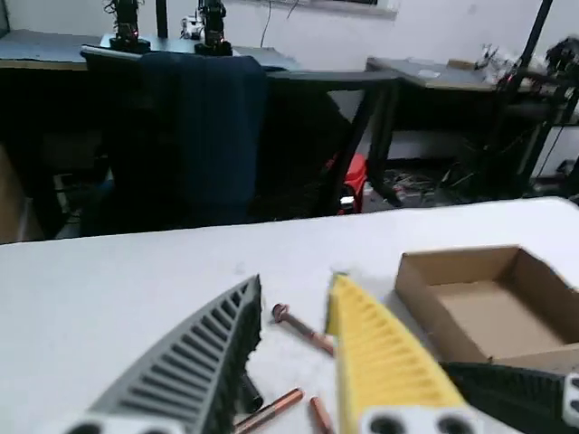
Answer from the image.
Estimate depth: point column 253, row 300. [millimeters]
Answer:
115 millimeters.
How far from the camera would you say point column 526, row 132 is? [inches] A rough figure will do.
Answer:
89 inches.
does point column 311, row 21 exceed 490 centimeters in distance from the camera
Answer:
No.
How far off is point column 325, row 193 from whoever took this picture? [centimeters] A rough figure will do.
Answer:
86 centimeters.
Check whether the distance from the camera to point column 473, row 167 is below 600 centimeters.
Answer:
Yes.
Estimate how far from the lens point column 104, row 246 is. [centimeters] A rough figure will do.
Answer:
48 centimeters.
